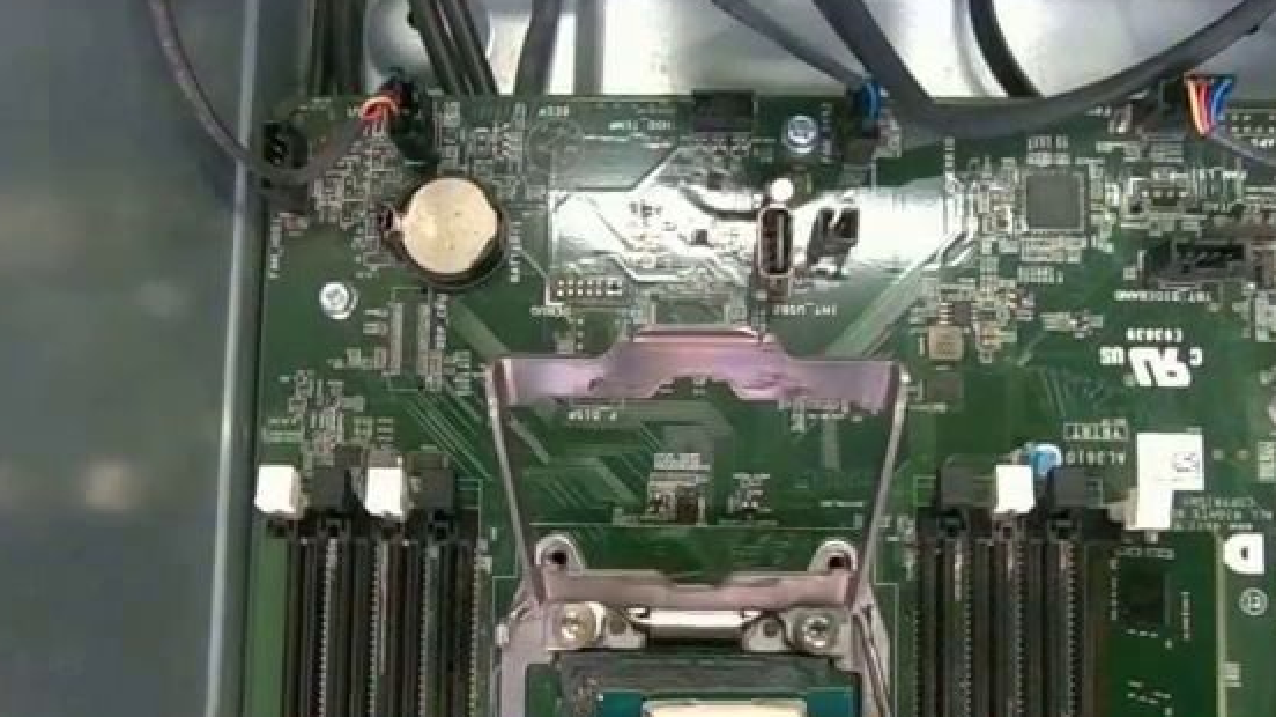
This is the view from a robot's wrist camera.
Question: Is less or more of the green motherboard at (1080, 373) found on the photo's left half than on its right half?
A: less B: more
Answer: A

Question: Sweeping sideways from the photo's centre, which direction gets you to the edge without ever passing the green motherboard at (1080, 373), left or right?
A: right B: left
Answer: B

